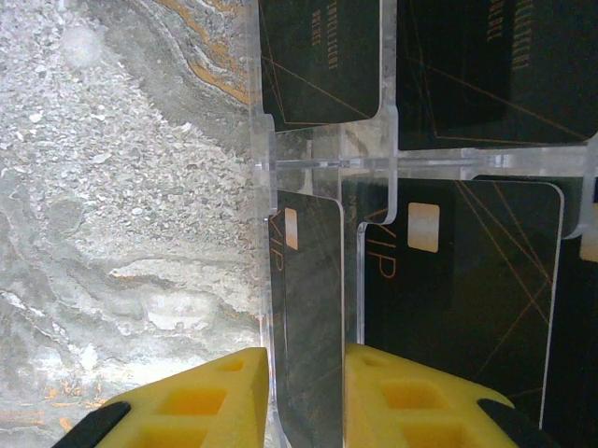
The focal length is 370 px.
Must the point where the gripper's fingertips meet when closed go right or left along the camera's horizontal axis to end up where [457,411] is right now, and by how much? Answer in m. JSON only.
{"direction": "right", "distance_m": 0.025}

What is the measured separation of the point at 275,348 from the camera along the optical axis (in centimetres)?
12.1

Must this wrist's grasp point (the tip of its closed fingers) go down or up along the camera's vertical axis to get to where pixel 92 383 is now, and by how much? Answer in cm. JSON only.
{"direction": "down", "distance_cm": 2.3}

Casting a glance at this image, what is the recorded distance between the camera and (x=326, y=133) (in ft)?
0.302

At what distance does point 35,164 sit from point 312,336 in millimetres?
104

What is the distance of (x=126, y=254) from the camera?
0.413ft

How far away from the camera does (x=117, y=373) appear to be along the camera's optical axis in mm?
133

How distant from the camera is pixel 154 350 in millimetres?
133

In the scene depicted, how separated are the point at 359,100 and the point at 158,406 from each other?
0.072 m

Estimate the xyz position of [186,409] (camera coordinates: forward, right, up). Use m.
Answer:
(0.073, -0.023, -0.037)

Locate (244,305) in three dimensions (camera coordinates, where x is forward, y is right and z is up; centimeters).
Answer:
(13.3, -2.0, -3.0)

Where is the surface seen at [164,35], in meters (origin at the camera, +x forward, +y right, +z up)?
(0.115, -0.043, 0.060)

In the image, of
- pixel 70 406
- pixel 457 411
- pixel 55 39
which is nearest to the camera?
pixel 457 411

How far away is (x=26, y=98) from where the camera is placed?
0.375 feet

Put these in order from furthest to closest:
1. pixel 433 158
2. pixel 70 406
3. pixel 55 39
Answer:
pixel 70 406 → pixel 55 39 → pixel 433 158

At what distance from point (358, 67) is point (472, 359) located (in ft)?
0.223

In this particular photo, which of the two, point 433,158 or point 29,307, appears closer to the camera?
point 433,158

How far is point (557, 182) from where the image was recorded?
6.3 centimetres

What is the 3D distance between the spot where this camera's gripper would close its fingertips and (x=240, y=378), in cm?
2.5

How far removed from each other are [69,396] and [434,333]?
131mm

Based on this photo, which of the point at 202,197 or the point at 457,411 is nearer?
the point at 457,411

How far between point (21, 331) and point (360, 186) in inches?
5.03

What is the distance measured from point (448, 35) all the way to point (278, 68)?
0.145ft

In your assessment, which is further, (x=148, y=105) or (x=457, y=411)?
(x=148, y=105)

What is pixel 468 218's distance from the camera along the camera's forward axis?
2.94 inches

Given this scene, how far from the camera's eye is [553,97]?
0.205 feet

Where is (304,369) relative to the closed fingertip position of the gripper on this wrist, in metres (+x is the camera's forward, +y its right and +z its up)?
(0.011, 0.000, -0.006)
